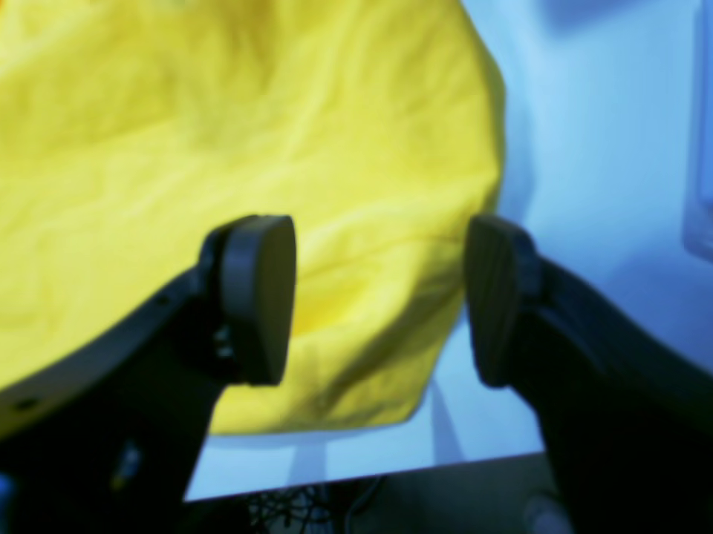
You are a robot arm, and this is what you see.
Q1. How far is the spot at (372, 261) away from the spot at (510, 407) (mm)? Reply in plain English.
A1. Straight line: 100 mm.

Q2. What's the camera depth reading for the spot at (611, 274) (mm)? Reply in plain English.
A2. Roughly 191 mm from the viewpoint.

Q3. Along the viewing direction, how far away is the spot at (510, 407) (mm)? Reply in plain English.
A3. Close to 198 mm.

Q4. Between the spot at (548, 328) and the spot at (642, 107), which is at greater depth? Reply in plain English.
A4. It's the spot at (642, 107).

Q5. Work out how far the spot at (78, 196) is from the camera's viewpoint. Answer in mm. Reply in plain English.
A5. Roughly 255 mm from the viewpoint.

